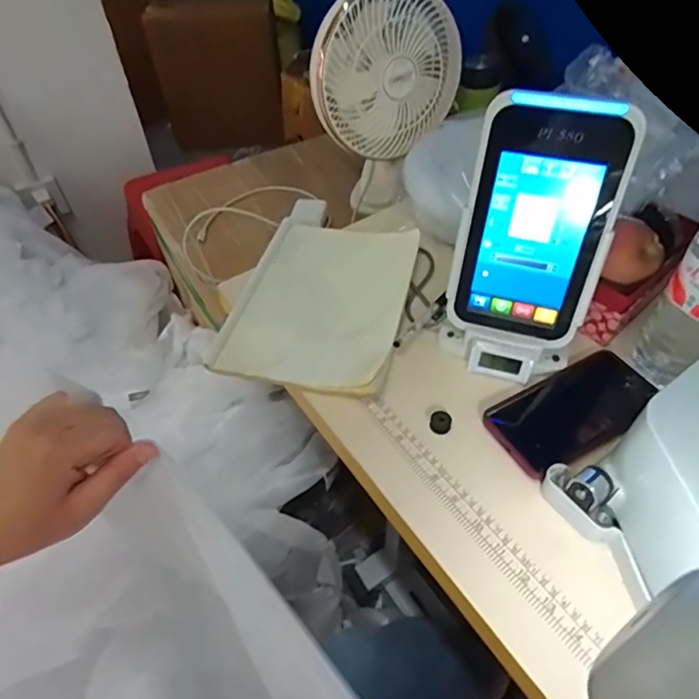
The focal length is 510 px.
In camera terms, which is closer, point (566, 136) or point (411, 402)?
point (566, 136)

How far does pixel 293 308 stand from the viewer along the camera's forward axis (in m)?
0.60

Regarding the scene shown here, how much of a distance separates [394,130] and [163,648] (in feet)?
2.21

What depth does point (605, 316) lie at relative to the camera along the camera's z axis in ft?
1.74

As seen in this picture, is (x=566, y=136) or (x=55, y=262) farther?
(x=55, y=262)

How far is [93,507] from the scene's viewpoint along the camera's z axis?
335 mm

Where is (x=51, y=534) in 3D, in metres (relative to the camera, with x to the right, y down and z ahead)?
(-0.190, 0.118, 0.324)

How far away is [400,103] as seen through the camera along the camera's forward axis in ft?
2.26

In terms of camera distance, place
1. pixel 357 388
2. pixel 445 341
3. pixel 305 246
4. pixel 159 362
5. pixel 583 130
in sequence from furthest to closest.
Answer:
pixel 159 362
pixel 305 246
pixel 445 341
pixel 357 388
pixel 583 130

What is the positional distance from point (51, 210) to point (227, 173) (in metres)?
0.58

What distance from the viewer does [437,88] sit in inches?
28.56

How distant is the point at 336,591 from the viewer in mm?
841

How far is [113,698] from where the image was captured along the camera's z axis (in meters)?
0.42

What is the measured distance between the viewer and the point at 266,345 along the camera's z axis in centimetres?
56.1

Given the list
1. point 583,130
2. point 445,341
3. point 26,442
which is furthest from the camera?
point 445,341

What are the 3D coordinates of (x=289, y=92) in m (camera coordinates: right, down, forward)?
(-0.184, -0.789, 1.558)

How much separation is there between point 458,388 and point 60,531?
36.6 centimetres

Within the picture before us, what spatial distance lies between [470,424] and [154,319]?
2.159 ft

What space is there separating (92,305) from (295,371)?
0.53 meters

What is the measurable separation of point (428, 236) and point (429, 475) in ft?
1.08

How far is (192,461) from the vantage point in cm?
73.8

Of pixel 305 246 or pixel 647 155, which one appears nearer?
pixel 647 155

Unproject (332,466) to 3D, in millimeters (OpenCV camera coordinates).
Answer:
(-27, 180, 782)
